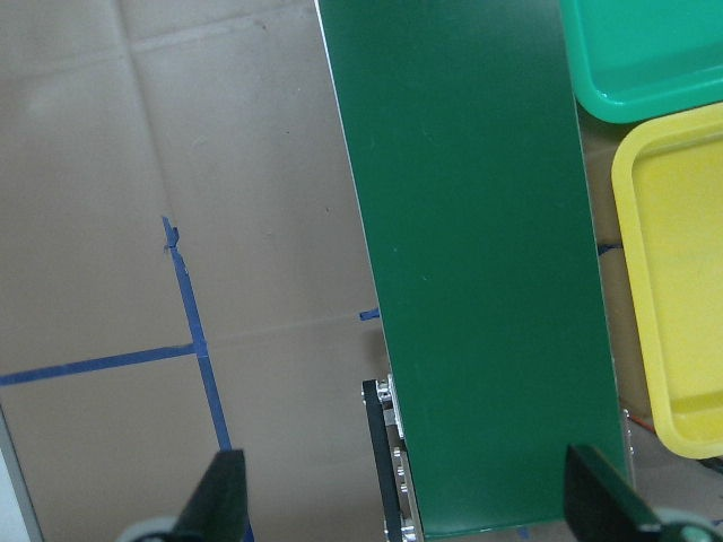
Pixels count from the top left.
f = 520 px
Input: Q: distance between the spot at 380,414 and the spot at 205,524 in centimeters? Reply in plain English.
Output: roughly 28.8 centimetres
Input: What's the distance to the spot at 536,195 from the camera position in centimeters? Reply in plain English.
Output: Looks like 34.1 centimetres.
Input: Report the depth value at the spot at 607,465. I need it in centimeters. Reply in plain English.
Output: Approximately 13.2 centimetres.
